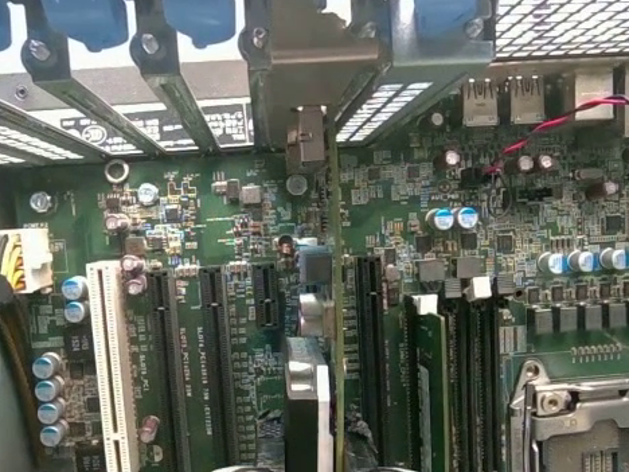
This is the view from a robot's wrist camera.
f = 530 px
The distance from the camera to the point at column 383, row 425 is 21.0 centimetres.
The distance from the camera to the point at column 453, row 149 is 21.2 centimetres.
The distance from the camera to the point at column 78, row 265 is 20.2 centimetres.
The distance from the camera to the point at column 411, row 385 is 21.1 centimetres.
The distance from the camera to the point at column 144, row 318 is 20.4 centimetres.
